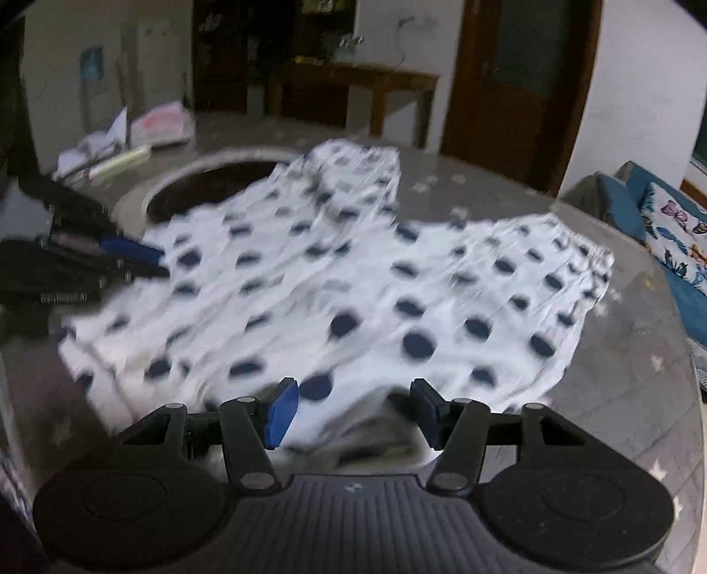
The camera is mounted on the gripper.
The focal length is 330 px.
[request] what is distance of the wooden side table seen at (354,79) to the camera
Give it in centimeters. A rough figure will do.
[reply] About 136 centimeters
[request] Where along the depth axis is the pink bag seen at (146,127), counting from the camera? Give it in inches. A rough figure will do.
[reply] About 19 inches
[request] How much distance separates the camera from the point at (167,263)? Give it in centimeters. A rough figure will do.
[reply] About 23 centimeters
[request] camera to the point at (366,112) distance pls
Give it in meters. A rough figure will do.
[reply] About 2.19 meters
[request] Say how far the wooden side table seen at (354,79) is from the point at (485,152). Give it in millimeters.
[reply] About 1161 millimeters
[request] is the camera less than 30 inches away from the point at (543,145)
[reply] No
